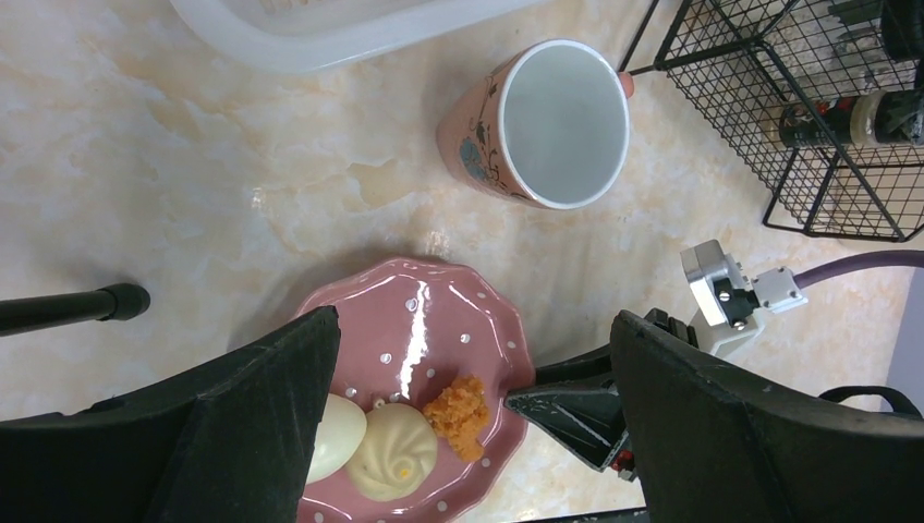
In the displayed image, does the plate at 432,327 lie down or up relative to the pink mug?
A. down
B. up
A
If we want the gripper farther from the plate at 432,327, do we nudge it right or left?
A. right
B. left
A
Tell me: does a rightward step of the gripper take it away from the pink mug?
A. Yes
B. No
B
